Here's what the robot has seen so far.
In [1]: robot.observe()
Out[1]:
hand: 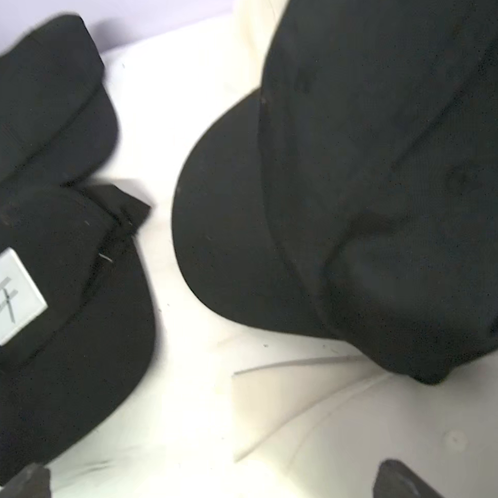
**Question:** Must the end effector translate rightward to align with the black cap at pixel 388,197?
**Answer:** yep

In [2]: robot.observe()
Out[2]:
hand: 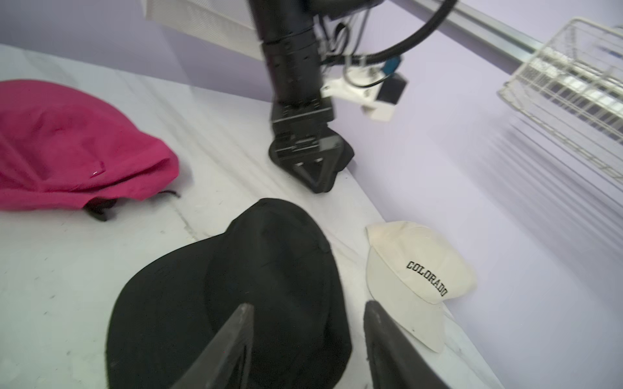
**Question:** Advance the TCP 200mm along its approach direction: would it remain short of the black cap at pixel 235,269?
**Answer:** nope

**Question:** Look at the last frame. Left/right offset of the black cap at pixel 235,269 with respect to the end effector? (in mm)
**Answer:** 73 left

